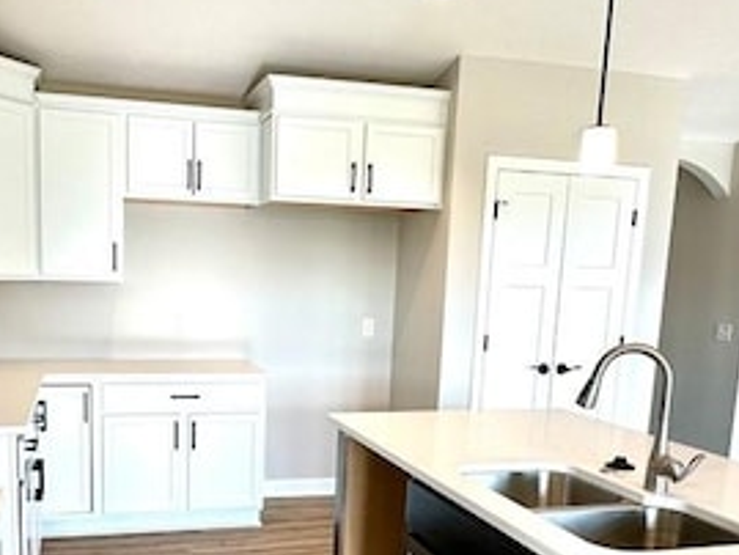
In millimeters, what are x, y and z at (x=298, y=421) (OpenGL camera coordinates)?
(-497, -984, -4920)

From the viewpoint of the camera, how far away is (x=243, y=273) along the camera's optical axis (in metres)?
4.80

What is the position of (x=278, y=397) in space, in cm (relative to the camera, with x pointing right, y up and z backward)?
(-62, -81, -488)

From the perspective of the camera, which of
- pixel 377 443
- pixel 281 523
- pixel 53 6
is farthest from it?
pixel 281 523

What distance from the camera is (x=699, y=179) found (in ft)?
21.0

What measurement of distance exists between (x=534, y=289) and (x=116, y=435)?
97.4 inches

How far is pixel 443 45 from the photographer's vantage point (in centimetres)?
420

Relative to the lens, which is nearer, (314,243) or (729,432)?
(314,243)

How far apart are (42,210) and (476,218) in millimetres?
2342

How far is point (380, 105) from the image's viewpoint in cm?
430

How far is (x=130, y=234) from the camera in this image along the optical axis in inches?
180

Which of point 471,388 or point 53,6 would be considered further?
point 471,388

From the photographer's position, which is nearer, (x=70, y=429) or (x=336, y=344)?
(x=70, y=429)

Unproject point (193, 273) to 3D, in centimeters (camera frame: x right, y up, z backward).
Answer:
(-113, 0, -469)

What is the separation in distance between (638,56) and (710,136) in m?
1.85

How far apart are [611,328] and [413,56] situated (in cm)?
190

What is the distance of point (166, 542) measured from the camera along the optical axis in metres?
3.84

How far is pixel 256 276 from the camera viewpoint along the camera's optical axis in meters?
4.82

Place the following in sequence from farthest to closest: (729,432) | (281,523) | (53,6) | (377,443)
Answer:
(729,432)
(281,523)
(53,6)
(377,443)

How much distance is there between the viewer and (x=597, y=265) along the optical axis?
179 inches

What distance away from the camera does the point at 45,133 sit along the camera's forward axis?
3968 mm

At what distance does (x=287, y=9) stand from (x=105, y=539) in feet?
9.37

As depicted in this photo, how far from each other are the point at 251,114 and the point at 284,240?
0.84 m
